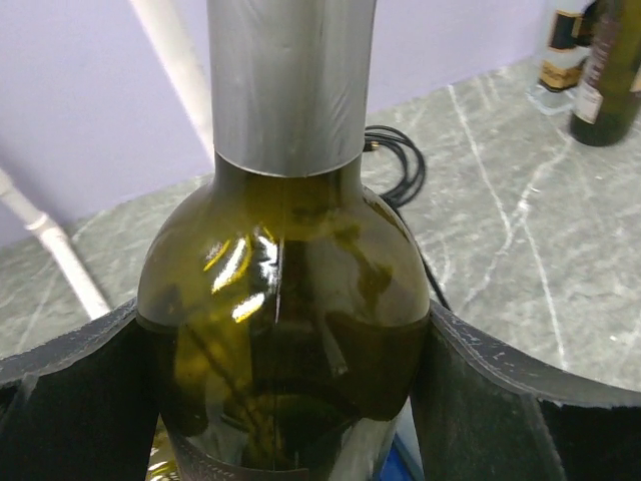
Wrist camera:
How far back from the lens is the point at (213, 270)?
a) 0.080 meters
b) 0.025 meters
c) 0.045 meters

a

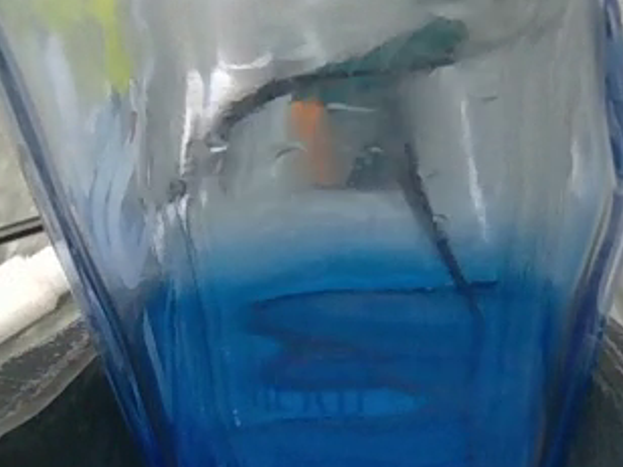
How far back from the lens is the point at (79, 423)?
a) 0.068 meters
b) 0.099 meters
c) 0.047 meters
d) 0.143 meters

b

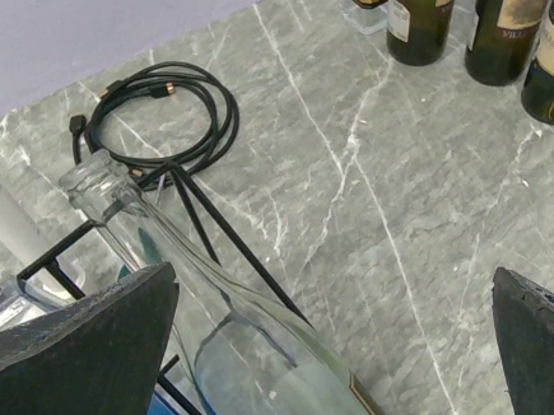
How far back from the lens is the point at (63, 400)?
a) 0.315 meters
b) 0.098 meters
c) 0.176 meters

b

